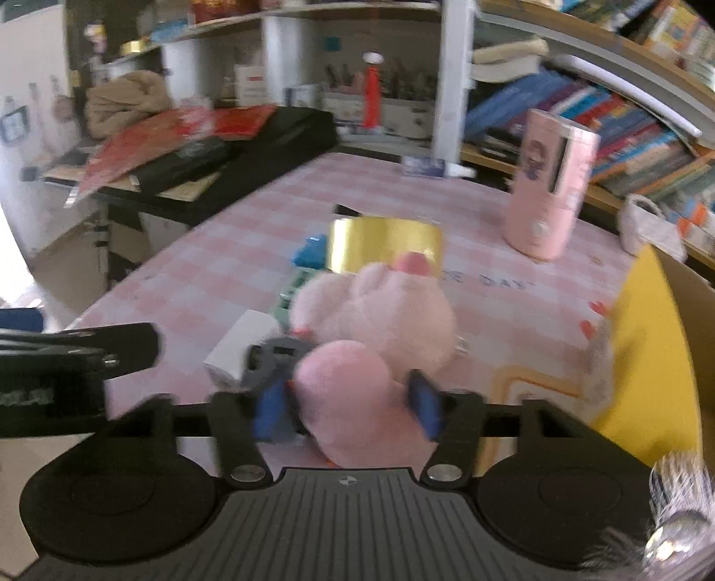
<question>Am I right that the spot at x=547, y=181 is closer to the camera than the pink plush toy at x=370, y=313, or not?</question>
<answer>no</answer>
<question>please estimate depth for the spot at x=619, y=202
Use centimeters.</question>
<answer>43.3</answer>
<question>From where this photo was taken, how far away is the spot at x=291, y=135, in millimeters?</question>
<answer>516</answer>
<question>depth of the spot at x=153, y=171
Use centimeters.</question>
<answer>42.9</answer>
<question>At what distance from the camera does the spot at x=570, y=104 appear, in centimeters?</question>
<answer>40.6</answer>
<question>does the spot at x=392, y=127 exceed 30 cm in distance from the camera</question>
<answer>yes</answer>
